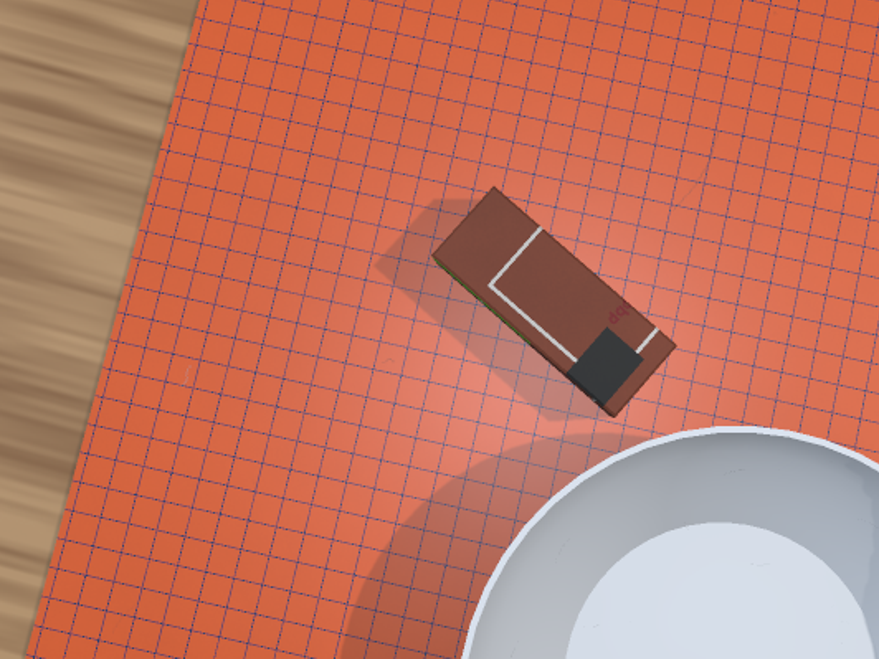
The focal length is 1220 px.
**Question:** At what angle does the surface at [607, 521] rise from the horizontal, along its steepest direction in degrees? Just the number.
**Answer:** 51

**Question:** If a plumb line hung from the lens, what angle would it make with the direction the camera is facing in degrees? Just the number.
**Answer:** 6

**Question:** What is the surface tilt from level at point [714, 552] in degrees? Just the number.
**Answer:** 0

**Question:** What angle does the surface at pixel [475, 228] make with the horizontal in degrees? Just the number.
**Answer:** 0

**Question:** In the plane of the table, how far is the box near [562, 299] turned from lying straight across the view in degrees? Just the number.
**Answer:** 42

